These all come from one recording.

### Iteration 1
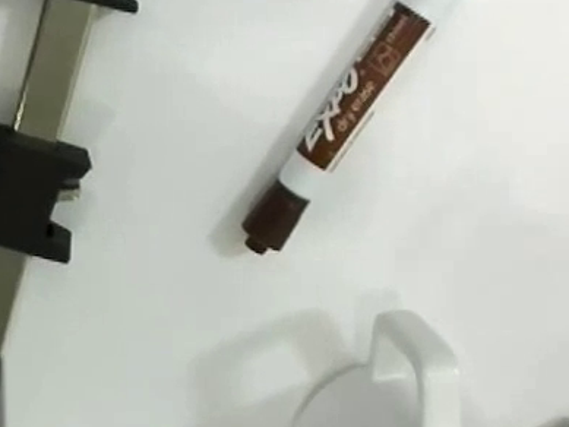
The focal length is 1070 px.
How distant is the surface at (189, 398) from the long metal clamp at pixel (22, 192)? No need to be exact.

124 mm.


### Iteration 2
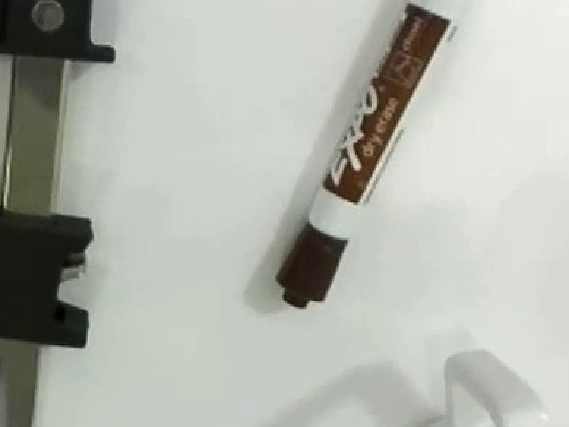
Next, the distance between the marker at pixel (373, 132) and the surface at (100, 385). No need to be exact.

129 mm.

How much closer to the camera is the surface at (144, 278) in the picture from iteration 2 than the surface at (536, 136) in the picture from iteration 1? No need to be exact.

76 mm.

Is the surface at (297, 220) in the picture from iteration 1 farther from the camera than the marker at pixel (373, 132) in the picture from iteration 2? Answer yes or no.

Yes.

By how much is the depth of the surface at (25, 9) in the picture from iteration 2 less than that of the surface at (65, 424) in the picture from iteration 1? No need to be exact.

122 mm.

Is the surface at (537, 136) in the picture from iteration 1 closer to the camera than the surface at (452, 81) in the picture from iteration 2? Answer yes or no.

No.

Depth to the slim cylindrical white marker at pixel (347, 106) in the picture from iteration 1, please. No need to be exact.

398 mm.

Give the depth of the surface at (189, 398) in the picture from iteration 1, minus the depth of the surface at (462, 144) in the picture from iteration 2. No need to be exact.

69 mm.

